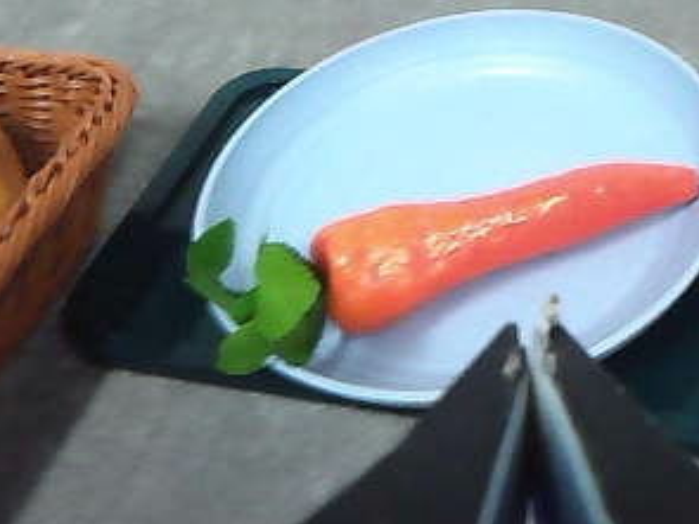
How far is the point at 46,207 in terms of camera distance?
37.0 cm

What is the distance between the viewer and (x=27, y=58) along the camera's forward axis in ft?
1.44

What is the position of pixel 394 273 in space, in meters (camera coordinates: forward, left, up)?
(0.355, -0.015, -0.004)

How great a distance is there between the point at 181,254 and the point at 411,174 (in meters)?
0.10

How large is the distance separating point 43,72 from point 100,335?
10.7cm

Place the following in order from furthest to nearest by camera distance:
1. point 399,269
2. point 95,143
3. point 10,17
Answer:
point 10,17, point 95,143, point 399,269

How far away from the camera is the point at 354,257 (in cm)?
35.6

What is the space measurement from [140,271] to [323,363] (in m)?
0.10

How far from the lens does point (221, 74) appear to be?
0.53m

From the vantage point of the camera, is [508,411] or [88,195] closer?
[508,411]

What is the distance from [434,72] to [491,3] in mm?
85

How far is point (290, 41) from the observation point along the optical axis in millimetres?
534

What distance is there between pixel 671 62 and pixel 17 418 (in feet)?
0.89

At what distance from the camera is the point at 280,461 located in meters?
0.37

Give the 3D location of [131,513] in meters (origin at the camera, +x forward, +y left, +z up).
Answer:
(0.369, 0.067, -0.079)

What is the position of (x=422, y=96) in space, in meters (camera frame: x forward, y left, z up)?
(0.454, -0.030, 0.071)

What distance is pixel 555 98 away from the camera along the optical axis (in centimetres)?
43.3

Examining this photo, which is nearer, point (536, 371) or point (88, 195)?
point (536, 371)

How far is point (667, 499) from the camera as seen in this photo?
87 mm

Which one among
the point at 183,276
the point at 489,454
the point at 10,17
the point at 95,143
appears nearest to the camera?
the point at 489,454

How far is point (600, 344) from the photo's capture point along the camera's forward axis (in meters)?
0.33

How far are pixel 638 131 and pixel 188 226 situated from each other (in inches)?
7.26

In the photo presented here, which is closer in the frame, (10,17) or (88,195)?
(88,195)
